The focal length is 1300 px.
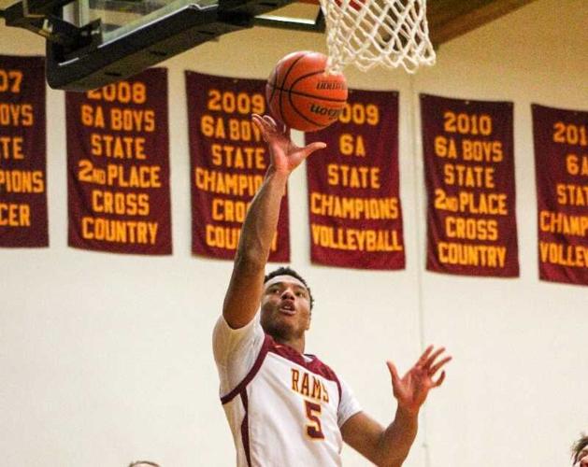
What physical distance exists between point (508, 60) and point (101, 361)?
4.59m

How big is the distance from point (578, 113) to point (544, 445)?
3.00m

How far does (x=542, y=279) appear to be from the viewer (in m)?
11.3

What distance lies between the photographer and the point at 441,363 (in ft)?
18.1

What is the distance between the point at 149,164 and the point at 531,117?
3.57 meters

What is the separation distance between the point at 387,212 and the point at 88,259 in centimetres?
258

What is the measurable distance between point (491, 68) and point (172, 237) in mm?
3399

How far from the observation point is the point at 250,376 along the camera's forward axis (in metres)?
5.29

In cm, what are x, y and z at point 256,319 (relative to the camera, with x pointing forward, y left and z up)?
(534, 15, -35)

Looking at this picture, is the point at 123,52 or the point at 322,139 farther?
the point at 322,139

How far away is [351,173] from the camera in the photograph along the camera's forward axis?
10828mm

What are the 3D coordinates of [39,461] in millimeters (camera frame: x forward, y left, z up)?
(9344, 1822, -1638)

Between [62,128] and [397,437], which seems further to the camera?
[62,128]

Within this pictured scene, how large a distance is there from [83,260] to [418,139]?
3120 mm

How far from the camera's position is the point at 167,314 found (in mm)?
9992

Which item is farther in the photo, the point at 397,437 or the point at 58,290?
the point at 58,290

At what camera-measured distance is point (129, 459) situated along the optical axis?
31.4 ft

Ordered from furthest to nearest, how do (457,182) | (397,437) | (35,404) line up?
(457,182), (35,404), (397,437)

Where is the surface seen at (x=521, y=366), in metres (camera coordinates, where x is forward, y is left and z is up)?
(11.05, -1.92, -1.13)

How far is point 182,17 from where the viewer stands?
223 inches

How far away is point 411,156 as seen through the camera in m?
11.1

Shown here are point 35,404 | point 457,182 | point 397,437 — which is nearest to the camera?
point 397,437

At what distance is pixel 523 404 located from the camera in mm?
10961
